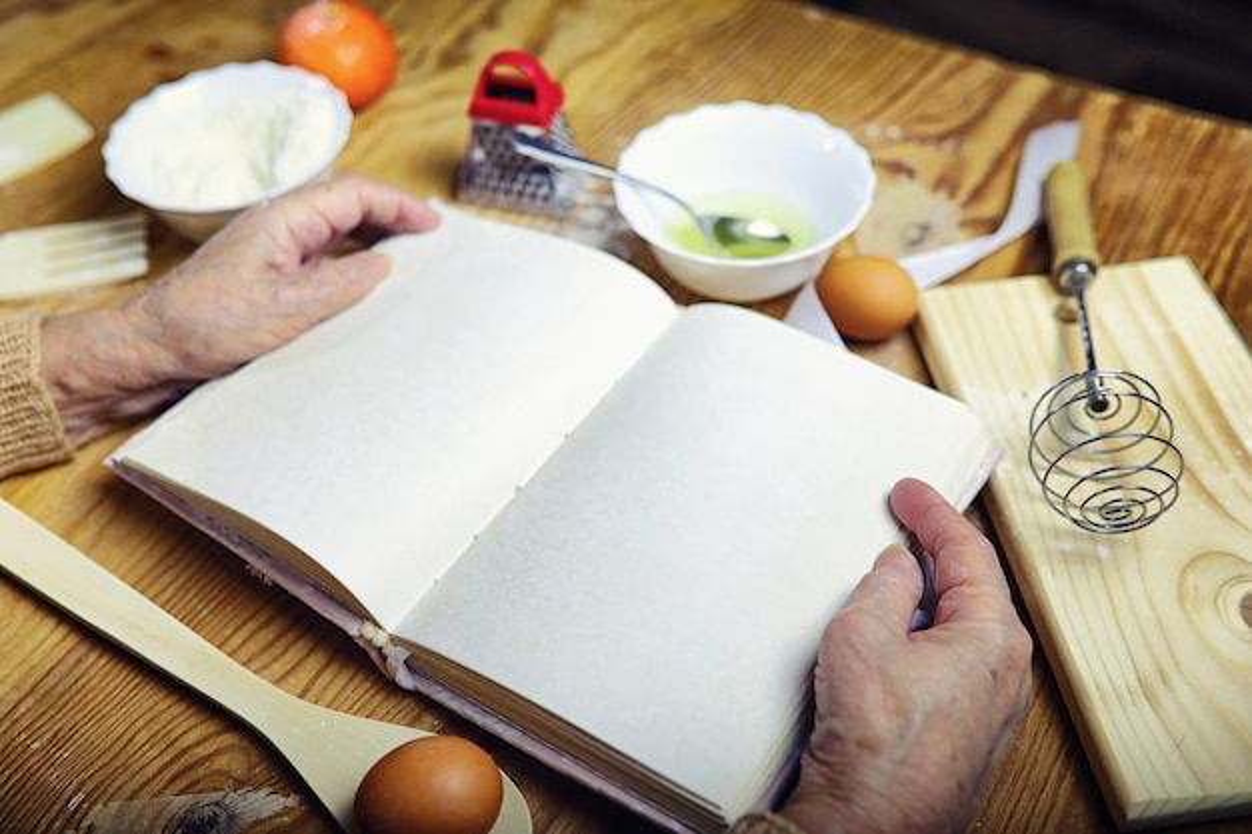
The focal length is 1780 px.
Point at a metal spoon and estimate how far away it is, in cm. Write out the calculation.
Location: (705, 223)
Edge pixels: (513, 137), (785, 249)
Apparent size = sqrt((785 - 513)**2 + (249 - 137)**2) = 294 px
Real size ~ 15.9 cm
Depth = focal length * real size / apparent size = 1780 * 15.9 / 294 = 96.3 cm
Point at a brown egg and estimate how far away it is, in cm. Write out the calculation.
Location: (867, 297)
Edge pixels: (817, 279), (917, 313)
Apparent size = sqrt((917 - 817)**2 + (313 - 279)**2) = 106 px
Real size ~ 5.4 cm
Depth = focal length * real size / apparent size = 1780 * 5.4 / 106 = 90.7 cm
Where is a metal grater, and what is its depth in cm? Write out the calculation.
Location: (497, 153)
Edge pixels: (509, 51), (525, 213)
Apparent size = sqrt((525 - 509)**2 + (213 - 51)**2) = 163 px
Real size ~ 9.2 cm
Depth = focal length * real size / apparent size = 1780 * 9.2 / 163 = 100.5 cm
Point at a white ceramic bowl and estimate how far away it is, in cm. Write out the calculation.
Location: (747, 181)
Edge pixels: (615, 191), (873, 191)
Apparent size = 873 - 615 = 258 px
Real size ~ 14.3 cm
Depth = focal length * real size / apparent size = 1780 * 14.3 / 258 = 98.7 cm
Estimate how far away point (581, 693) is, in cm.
75.4
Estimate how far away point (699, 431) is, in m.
0.83
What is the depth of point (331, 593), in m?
0.82
